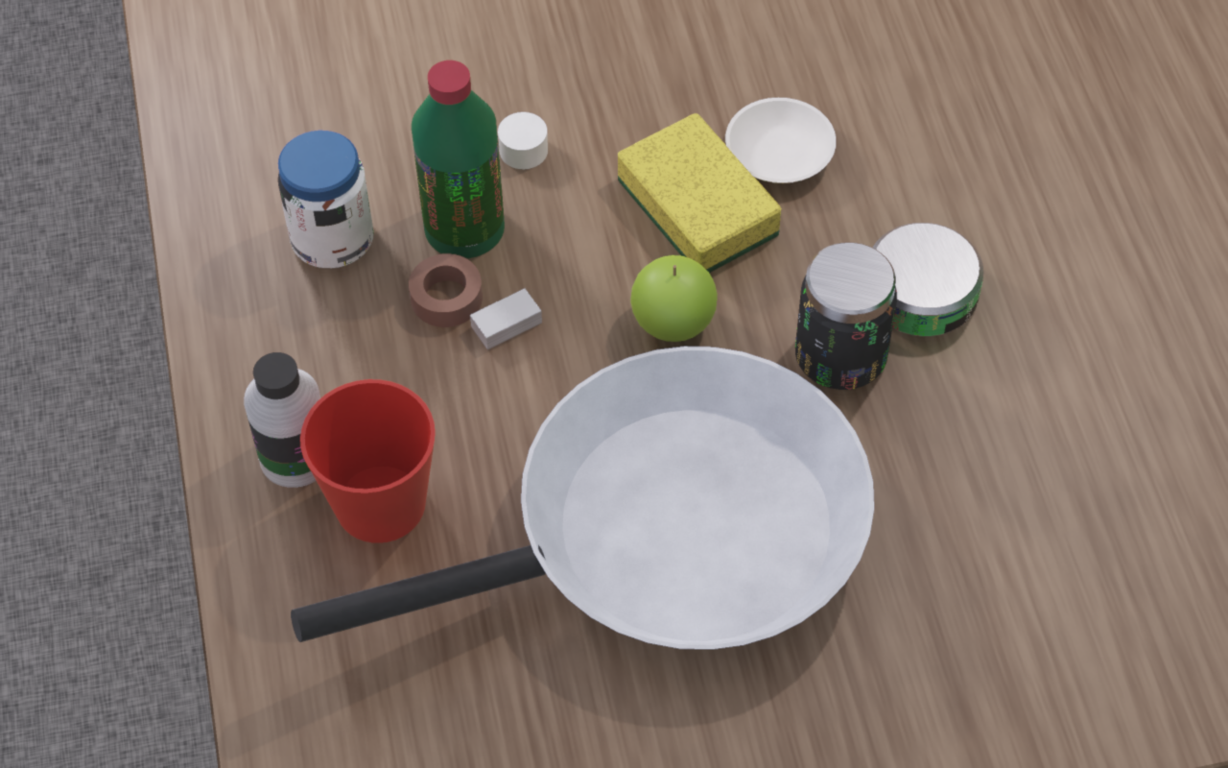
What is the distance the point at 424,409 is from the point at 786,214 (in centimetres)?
36.1

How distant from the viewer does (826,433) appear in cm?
156.3

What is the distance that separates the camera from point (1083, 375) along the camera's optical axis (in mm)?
1624

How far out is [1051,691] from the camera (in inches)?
58.39

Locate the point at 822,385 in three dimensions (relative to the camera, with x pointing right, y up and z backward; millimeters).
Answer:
(151, -1, -1613)

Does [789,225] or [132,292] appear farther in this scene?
[132,292]

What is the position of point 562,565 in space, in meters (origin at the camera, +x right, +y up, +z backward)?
(-0.035, -0.124, -1.518)

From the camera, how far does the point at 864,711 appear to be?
58.11 inches

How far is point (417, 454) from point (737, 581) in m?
0.238

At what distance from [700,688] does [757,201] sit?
1.284 feet

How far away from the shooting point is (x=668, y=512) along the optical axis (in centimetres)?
155.8

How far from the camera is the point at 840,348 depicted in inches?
61.80

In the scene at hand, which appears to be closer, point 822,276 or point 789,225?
point 822,276

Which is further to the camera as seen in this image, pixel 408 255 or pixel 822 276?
pixel 408 255

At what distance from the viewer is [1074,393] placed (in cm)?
161.5

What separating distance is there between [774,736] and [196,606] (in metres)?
1.191

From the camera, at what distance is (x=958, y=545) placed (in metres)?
1.546

